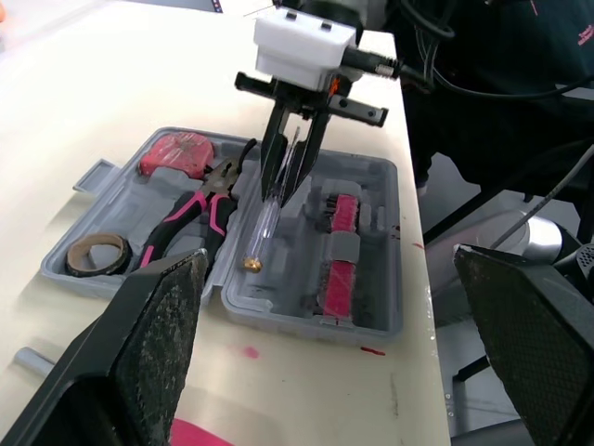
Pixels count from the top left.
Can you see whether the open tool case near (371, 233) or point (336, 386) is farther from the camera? the open tool case near (371, 233)
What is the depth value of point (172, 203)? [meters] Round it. 0.30 m
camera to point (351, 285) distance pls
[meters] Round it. 0.25 m
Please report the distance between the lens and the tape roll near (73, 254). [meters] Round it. 0.25 m
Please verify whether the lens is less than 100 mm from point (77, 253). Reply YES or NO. NO
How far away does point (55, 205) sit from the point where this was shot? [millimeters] 304 mm
